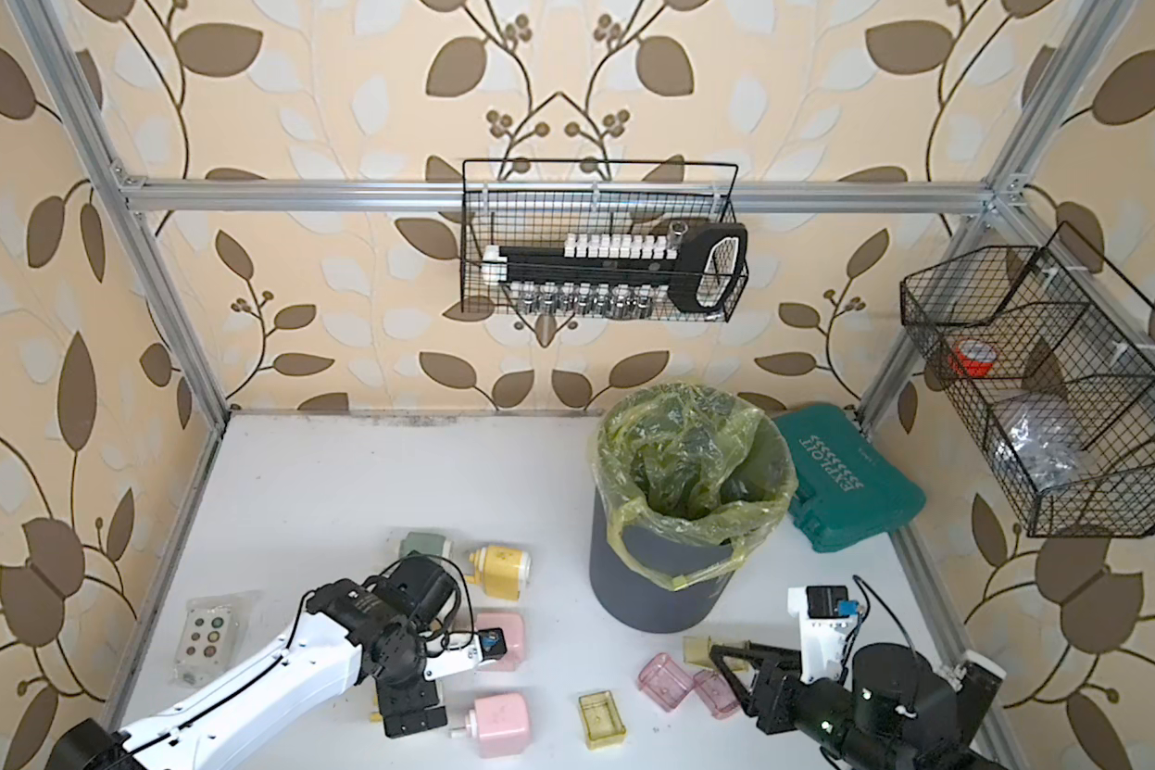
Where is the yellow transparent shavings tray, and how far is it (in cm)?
(605, 727), 87.5 cm
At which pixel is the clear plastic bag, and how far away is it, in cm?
(1041, 437), 73.7 cm
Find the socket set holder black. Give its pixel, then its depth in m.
(695, 269), 0.848 m
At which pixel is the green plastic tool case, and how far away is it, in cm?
(851, 489), 105.6 cm
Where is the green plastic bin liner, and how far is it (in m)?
(688, 476), 0.905 m
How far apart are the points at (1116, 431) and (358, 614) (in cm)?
80.5
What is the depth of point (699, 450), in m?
0.825
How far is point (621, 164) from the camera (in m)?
0.912
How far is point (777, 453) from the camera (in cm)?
80.2
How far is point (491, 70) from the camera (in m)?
0.830
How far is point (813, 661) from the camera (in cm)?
63.9
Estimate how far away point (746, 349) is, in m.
1.152
